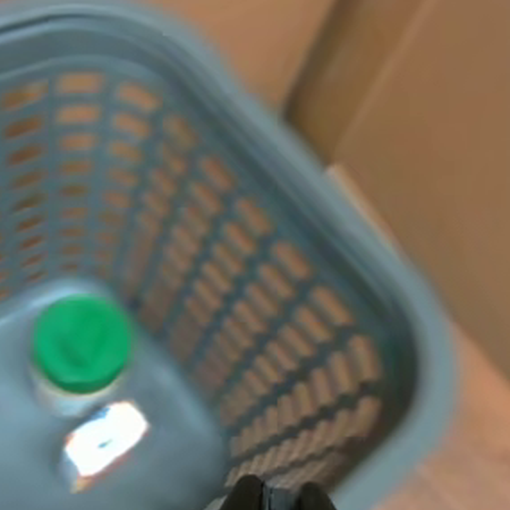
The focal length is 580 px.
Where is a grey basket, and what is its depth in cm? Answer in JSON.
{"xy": [13, 147], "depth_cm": 35.0}
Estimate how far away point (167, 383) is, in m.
0.49
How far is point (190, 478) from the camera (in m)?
0.46
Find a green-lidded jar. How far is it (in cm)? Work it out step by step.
Pixel: (85, 335)
Edge pixels: (33, 356), (129, 356)
Size in pixels = 129 − 33 = 96 px
True size ≈ 6.2 cm
Depth = focal length × true size ÷ size in pixels = 580 × 6.2 ÷ 96 = 37.5 cm
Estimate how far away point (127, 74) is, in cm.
33.8
